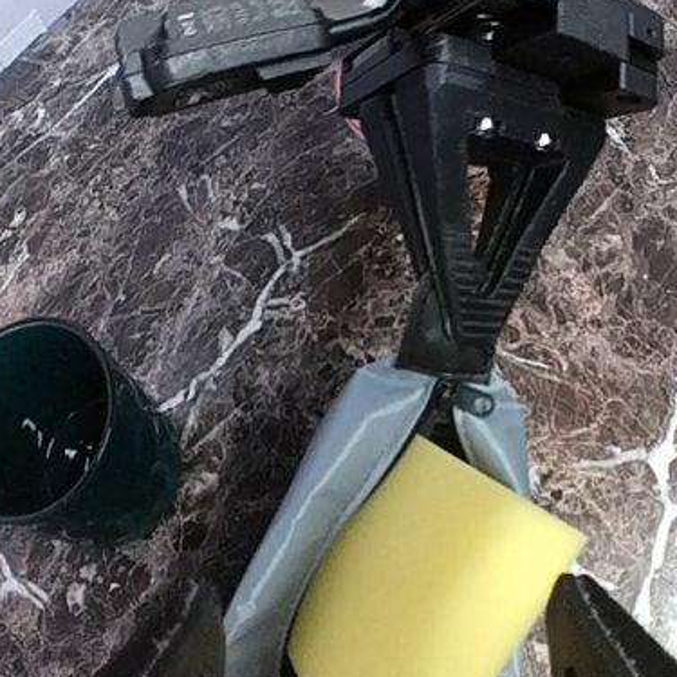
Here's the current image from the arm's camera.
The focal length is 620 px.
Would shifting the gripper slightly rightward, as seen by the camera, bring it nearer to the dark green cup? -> no
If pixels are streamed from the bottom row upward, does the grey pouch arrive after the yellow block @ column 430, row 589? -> yes
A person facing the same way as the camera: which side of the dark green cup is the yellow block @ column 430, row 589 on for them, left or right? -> right
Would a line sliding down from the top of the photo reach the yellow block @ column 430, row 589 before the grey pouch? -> no
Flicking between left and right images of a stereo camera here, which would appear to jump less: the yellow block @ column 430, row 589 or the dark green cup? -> the dark green cup
